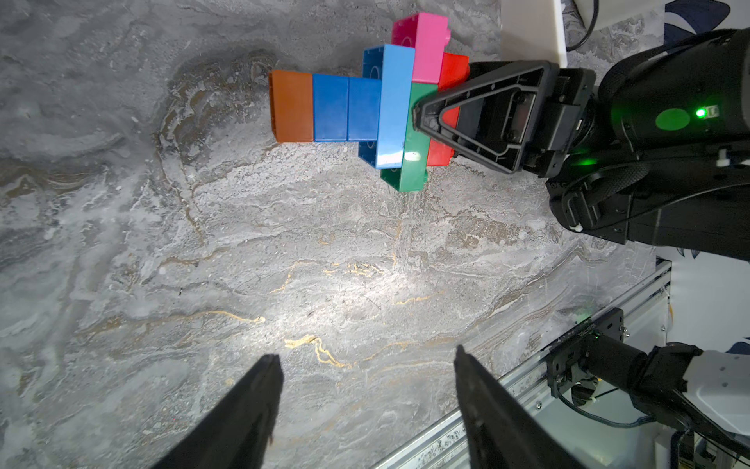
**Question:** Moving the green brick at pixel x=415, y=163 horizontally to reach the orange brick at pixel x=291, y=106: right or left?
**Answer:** Left.

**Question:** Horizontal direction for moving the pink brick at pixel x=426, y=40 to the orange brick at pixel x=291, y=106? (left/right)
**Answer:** Left.

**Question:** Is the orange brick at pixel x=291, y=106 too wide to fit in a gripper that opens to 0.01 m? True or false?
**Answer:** True.

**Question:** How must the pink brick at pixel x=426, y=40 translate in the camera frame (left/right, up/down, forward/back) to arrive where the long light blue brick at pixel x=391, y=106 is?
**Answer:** 0.020 m to the left, then 0.032 m down, then 0.008 m forward.

